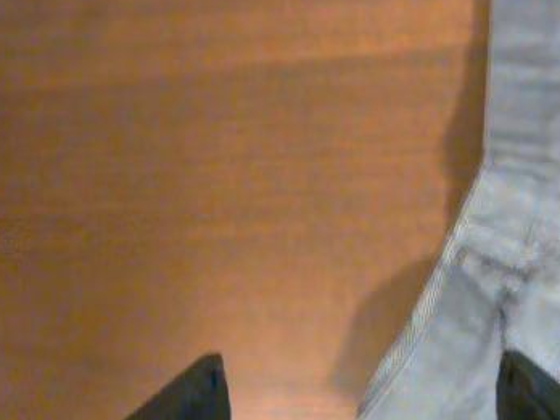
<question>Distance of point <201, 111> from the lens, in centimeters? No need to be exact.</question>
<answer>42 cm</answer>
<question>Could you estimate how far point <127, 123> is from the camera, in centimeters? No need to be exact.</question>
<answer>44 cm</answer>
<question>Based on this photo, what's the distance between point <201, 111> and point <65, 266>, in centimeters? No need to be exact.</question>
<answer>17 cm</answer>
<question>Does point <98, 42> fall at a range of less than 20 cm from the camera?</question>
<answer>no</answer>
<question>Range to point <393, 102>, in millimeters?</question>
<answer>367 mm</answer>
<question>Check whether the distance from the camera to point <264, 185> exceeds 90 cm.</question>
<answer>no</answer>
